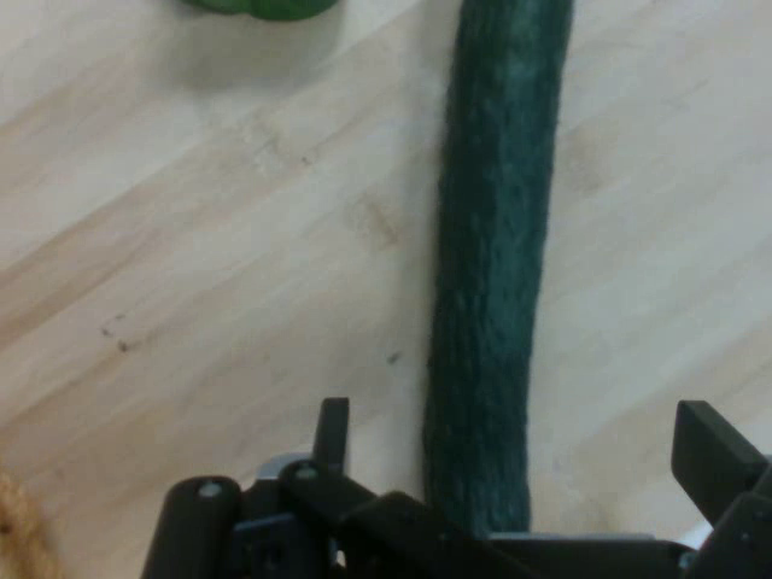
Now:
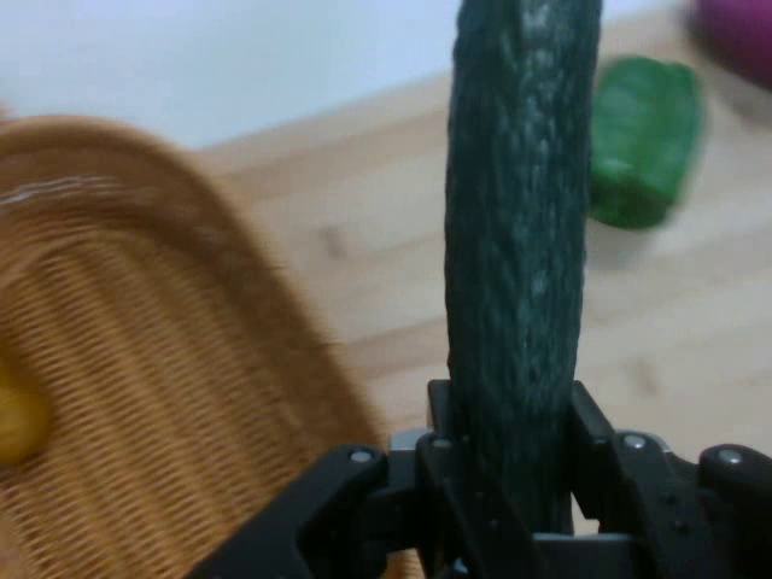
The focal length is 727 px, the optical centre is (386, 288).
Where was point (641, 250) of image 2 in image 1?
[330, 57]
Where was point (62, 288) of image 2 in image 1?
out of view
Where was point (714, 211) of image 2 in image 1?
out of view
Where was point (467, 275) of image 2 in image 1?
moved
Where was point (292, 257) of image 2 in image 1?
out of view
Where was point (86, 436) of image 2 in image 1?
out of view
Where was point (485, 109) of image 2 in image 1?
moved
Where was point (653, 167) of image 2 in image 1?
out of view
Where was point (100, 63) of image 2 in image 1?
out of view
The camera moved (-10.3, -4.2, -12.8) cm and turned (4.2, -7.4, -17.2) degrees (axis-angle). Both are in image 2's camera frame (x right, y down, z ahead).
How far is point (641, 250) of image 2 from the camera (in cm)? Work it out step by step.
Same point in image 1: (330, 57)
Lens distortion: small
Corrected for the turn = (330, 57) rotated by (-4.2, 7.4, 17.2) degrees = (485, 121)
Parallax in x = 485 - 641 = -156 px
Pixels from centre = 485 - 386 = 99 px
Depth = (focal length × move right - pixels from centre × move ahead) / parallax = (727 × (-10.3) - 99 × (-12.8)) / (-156) = (-7488.1 - (-1267.2)) / (-156) = -6220.9 / (-156) = 39.9 cm
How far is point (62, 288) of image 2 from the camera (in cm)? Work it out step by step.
Same point in image 1: out of view, so can't triangulate
Depth ≈ 42.8 cm
